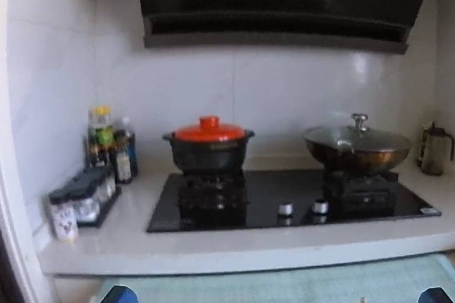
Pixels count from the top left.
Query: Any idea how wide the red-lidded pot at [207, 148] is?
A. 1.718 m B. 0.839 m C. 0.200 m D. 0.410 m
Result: C
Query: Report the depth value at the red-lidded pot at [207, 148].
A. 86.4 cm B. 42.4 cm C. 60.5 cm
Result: A
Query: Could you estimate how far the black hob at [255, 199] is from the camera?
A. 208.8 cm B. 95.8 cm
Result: B
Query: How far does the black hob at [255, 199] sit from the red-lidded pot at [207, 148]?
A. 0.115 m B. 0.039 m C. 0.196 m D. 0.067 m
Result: C
